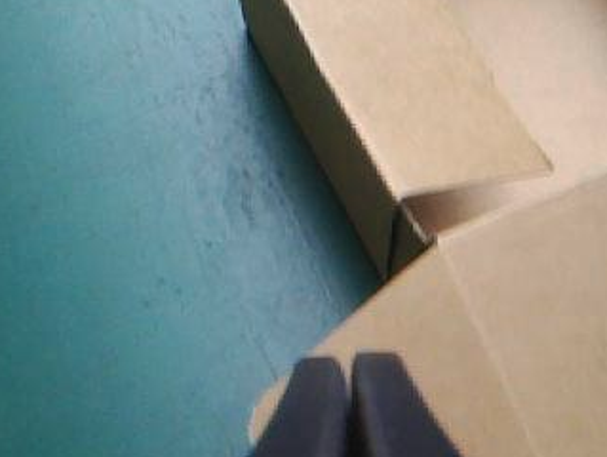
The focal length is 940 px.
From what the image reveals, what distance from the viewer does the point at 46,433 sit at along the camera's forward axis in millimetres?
440

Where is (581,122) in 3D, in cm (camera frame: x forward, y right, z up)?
(50.7, 15.2, 5.8)

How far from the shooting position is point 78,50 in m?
0.53

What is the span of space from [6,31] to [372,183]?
0.874 feet

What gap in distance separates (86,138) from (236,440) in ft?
0.60

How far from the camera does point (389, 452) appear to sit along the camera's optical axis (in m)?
0.09

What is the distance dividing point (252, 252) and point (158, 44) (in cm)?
14.1

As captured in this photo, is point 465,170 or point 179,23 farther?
point 179,23

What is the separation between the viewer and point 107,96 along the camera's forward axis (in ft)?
1.70

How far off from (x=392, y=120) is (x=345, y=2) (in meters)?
0.07

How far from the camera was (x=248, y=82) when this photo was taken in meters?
0.52

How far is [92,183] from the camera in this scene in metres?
0.50

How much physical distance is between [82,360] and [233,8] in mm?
221

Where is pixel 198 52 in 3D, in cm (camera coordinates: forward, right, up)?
(53.1, -5.9, 10.0)

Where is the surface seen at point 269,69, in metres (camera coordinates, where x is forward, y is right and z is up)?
(0.525, -0.019, 0.089)

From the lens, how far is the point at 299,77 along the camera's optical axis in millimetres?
442

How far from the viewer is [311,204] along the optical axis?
48.9 centimetres

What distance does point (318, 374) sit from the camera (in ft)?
0.36

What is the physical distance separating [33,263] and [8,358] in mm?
49
